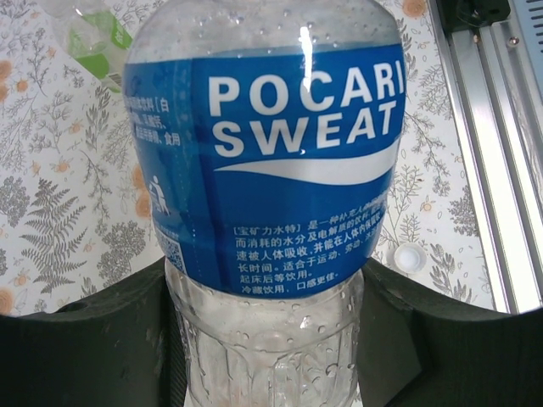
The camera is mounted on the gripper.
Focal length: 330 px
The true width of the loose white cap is 30 mm.
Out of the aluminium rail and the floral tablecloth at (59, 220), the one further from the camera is the floral tablecloth.
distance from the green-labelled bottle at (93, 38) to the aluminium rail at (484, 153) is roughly 437 mm
